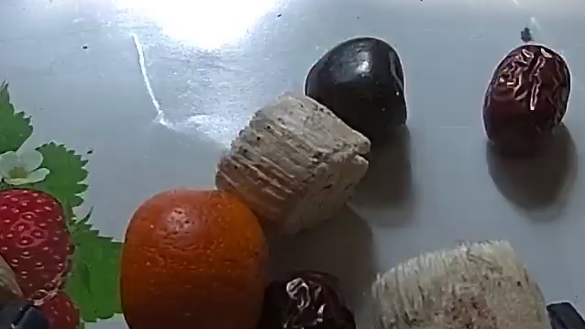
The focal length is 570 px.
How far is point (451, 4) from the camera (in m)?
0.172
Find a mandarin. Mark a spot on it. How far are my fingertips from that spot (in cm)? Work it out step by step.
Where the fingertips would meet: at (289, 288), depth ≈ 13.1 cm
Mandarin: at (193, 258), depth ≈ 9.2 cm
Ahead = object depth - fingertip depth = 9.2 - 13.1 = -3.9 cm
Right of the fingertips ≈ -1.6 cm
Down from the fingertips ≈ -1.5 cm
Total distance = √(ahead² + right² + down²) = √((-3.9)² + (-1.6)² + (-1.5)²) = 4.5 cm
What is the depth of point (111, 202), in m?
0.130
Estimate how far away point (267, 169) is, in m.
0.107
